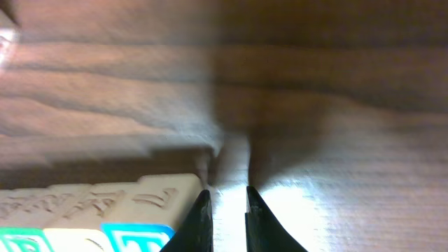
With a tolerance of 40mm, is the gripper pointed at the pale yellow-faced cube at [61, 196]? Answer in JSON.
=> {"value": false}
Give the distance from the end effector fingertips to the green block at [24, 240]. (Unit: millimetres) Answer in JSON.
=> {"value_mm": 87}
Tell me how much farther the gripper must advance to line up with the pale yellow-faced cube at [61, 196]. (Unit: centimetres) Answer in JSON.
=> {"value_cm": 1.5}
